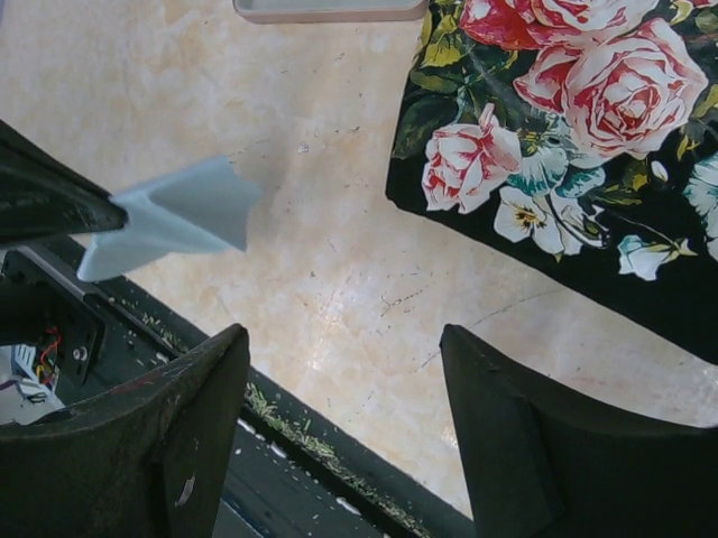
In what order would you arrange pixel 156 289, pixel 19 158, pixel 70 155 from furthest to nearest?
pixel 70 155 > pixel 156 289 > pixel 19 158

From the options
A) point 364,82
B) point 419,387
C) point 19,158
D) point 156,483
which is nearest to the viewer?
point 156,483

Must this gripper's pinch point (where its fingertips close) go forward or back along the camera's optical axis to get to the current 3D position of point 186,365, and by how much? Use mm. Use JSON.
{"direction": "back", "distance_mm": 46}

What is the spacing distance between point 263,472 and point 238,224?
18.2 centimetres

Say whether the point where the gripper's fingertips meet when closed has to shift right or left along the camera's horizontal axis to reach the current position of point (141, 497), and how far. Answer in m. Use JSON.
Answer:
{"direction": "left", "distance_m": 0.032}

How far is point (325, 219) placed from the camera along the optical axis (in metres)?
0.300

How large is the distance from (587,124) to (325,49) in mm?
184

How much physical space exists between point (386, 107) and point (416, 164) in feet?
0.183

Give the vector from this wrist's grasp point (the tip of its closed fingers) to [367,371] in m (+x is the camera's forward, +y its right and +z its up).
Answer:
(0.134, 0.009, -0.044)

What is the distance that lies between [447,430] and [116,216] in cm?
22.0

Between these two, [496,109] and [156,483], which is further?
[496,109]

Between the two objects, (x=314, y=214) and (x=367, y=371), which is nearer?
(x=367, y=371)

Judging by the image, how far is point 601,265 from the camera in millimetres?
195

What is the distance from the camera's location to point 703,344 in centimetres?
18.3

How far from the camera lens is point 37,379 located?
0.469m

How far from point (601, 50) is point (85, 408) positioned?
242mm

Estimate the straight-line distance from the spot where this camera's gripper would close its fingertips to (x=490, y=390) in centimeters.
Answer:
6.2

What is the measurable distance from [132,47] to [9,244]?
0.275 meters

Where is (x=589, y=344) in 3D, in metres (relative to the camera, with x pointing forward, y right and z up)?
(0.221, 0.117, -0.037)

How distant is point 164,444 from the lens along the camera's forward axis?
79 mm

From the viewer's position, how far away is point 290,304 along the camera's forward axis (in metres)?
0.314

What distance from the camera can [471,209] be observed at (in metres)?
0.226

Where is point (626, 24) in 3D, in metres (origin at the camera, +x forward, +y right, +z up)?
(0.195, 0.120, 0.112)

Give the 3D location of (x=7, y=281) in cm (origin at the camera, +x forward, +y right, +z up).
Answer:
(46.6, -37.7, -1.0)

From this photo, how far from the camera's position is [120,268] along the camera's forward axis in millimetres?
262

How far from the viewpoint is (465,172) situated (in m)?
0.231

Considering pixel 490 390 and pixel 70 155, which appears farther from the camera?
pixel 70 155
